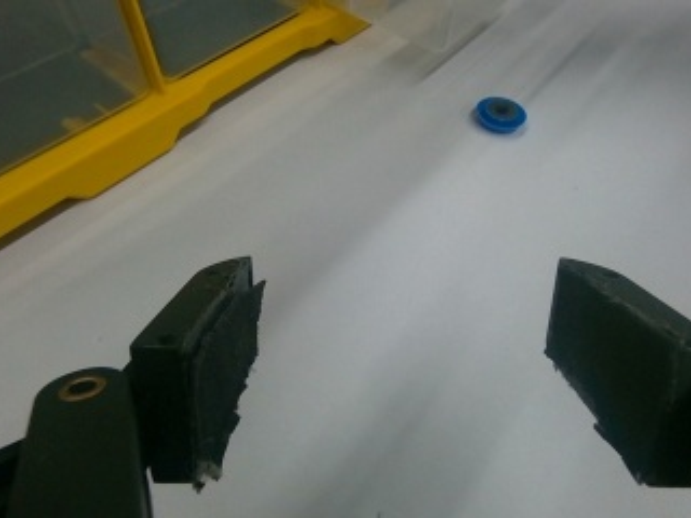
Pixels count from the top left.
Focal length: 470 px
Of the point at (122, 404) and the washer at pixel (497, 113), which lies nearer to the camera?
A. the point at (122, 404)
B. the washer at pixel (497, 113)
A
What's the depth to the point at (150, 443)?
A. 7.2 centimetres
B. 15.7 centimetres
A
I want to know how far the point at (76, 298) is from the camera.
A. 31.8 centimetres
B. 20.4 centimetres
B
What's the distance from my viewpoint to the point at (307, 480)?
A. 73.2 centimetres
B. 16.4 centimetres
C. 155.0 centimetres
D. 34.6 centimetres
B
